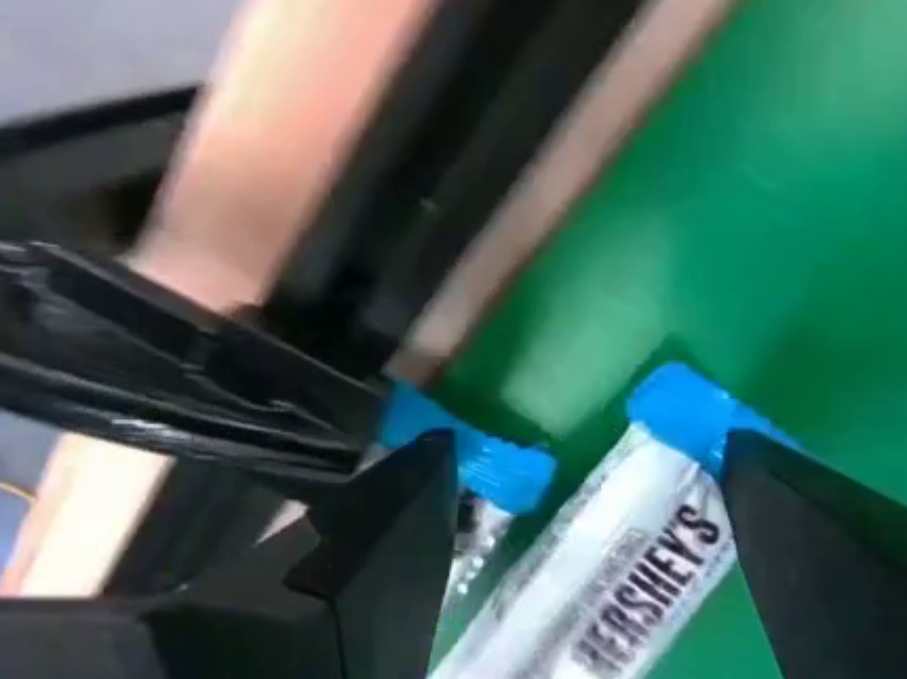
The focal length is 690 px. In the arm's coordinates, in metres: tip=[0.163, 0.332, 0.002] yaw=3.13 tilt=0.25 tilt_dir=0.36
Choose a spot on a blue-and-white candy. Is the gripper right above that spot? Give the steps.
Blue-and-white candy: pixel (640, 572)
Spot straight below the gripper: (601, 464)
Gap right in the picture ≈ 0.008 m
Gap up in the picture ≈ -0.015 m
Picture right, in the arm's axes = (cos(yaw), sin(yaw)) = (cos(3.13), sin(3.13)) = (-1.000, 0.012)
Picture up, in the arm's axes = (-sin(yaw), cos(yaw)) = (-0.012, -1.000)
Move = gap right × picture right + gap up × picture up = 0.008 × (-1.000, 0.012) + (-0.015) × (-0.012, -1.000) = (-0.008, 0.015) m
New position = tip + move = (0.163, 0.332) + (-0.008, 0.015) = (0.155, 0.347) m
Length of the move = √((-0.008)² + 0.015²) = 0.017 m
Lined up (within 0.02 m)? 0.017 < 0.02, so yes
